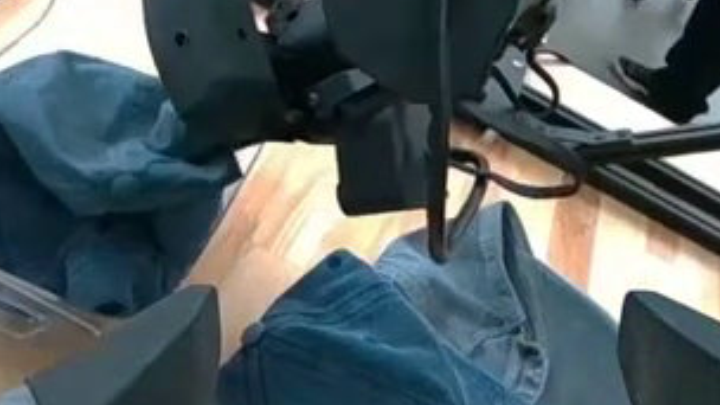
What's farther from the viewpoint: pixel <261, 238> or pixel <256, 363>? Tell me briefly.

Pixel <261, 238>, I'd say.

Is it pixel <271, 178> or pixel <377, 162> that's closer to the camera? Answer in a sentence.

That's pixel <377, 162>.

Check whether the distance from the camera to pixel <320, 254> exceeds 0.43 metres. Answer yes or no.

yes

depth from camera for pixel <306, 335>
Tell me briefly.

0.470 metres.

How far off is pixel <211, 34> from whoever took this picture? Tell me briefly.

Roughly 0.300 metres from the viewpoint.

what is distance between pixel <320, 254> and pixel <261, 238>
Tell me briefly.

Straight line: 0.047 metres.

